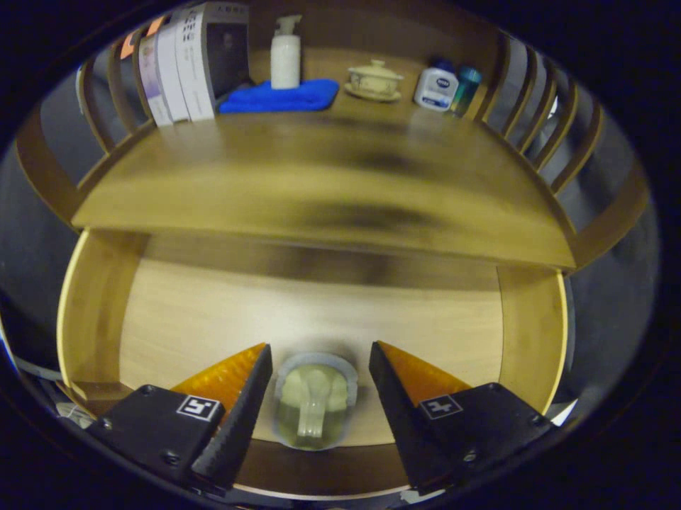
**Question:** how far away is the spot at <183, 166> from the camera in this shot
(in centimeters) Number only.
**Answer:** 14.9

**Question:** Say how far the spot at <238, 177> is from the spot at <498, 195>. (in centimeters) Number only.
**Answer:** 23.1

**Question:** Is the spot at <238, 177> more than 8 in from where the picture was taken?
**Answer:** No.

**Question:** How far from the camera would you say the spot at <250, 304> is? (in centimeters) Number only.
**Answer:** 18.7

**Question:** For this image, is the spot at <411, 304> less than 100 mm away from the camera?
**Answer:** No.

